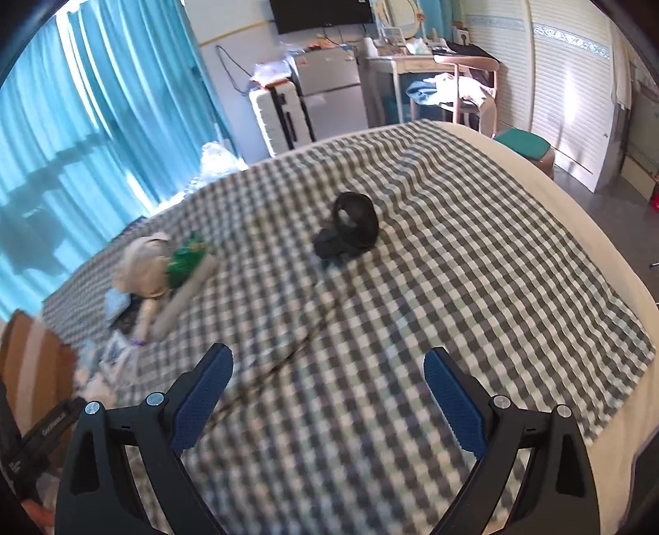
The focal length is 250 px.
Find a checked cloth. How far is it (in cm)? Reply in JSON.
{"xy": [453, 288], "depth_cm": 21.2}
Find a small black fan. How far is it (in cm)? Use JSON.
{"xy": [350, 226], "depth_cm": 23.7}
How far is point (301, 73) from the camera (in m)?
1.15
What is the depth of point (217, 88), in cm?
131.9
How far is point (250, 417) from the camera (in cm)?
18.2
